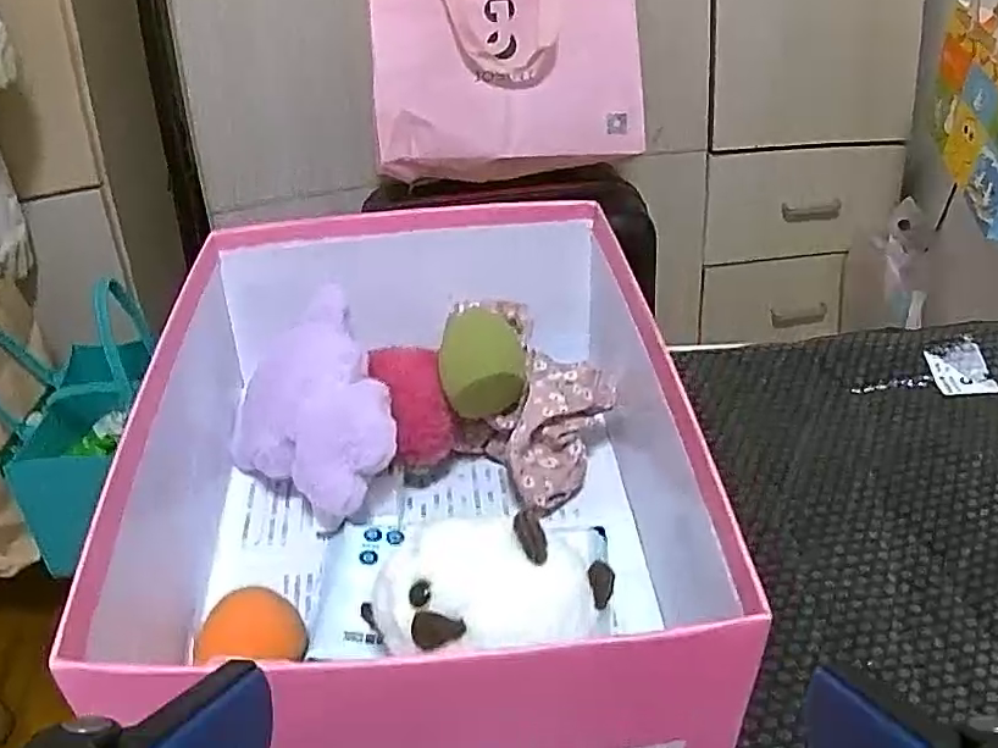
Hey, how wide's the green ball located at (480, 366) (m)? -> About 0.040 m
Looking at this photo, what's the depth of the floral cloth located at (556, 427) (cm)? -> About 41.7 cm
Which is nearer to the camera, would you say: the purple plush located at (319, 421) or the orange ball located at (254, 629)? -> The orange ball
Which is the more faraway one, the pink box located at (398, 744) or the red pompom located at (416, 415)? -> The red pompom
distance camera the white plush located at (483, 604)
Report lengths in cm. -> About 28.8 cm
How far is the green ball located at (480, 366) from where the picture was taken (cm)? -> About 40.6 cm
